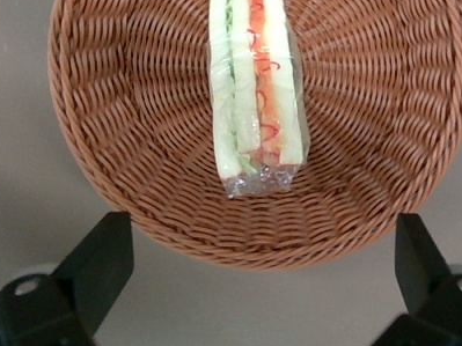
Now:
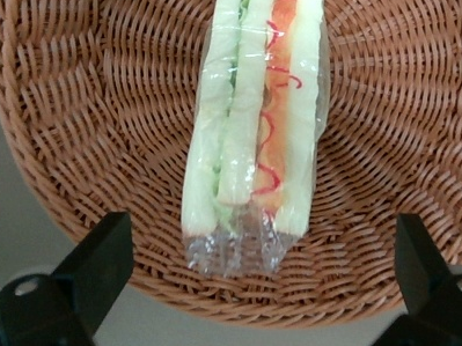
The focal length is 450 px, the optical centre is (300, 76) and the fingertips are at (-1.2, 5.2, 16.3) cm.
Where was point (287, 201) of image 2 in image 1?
[285, 142]
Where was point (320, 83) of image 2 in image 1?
[293, 63]
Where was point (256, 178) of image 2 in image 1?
[261, 132]
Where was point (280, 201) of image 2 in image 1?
[281, 143]
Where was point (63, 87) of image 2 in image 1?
[109, 117]
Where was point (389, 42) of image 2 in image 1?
[343, 27]
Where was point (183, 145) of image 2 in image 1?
[208, 141]
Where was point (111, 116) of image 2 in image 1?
[149, 133]
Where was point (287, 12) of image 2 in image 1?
[260, 19]
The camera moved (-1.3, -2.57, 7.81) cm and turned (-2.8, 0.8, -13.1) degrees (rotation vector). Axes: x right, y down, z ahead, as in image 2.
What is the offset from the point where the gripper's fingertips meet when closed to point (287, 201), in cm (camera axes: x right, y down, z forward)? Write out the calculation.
Match in image 1: (285, 142)
Lens distortion: small
Without the rotation = (285, 142) rotated by (2.8, -0.8, 13.1) degrees = (267, 114)
Disparity in y = 114 - 201 = -87 px
Pixels from centre = 114 - 76 = 38 px
Depth = (focal length × move down - pixels from centre × move ahead) / disparity = (450 × (-2.57) - 38 × 7.81) / (-87) = (-1156.5 - 296.78) / (-87) = -1453.28 / (-87) = 16.7 cm
Right of the camera = (x - centre x) × depth / focal length = (287 - 300) × 16.7 / 450 = -0.5 cm
Down from the camera = (y - centre y) × depth / focal length = (201 - 76) × 16.7 / 450 = 4.6 cm
Offset = (right, down, depth) - fingertips = (-0.5, 4.6, 16.7) - (-1.2, 5.2, 16.3) = (0.7, -0.6, 0.4) cm
If I closed now, would that point be between the fingertips? maybe
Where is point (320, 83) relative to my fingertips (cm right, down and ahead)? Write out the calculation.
Match in image 1: (293, 63)
Lens distortion: small
Without the rotation = (293, 63) rotated by (2.8, -0.8, 13.1) degrees = (292, 39)
Disparity in y = 39 - 83 = -44 px
Pixels from centre = 39 - 76 = -37 px
Depth = (focal length × move down - pixels from centre × move ahead) / disparity = (450 × (-2.57) - (-37) × 7.81) / (-44) = (-1156.5 - (-288.97)) / (-44) = -867.53 / (-44) = 19.7 cm
Right of the camera = (x - centre x) × depth / focal length = (320 - 300) × 19.7 / 450 = 0.9 cm
Down from the camera = (y - centre y) × depth / focal length = (83 - 76) × 19.7 / 450 = 0.3 cm
Offset = (right, down, depth) - fingertips = (0.9, 0.3, 19.7) - (-1.2, 5.2, 16.3) = (2.1, -4.9, 3.4) cm
If I closed now, would that point be between the fingertips? no
